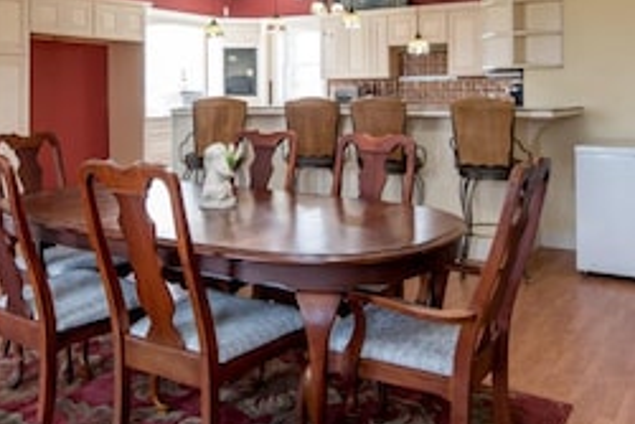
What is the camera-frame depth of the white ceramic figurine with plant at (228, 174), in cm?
278.1
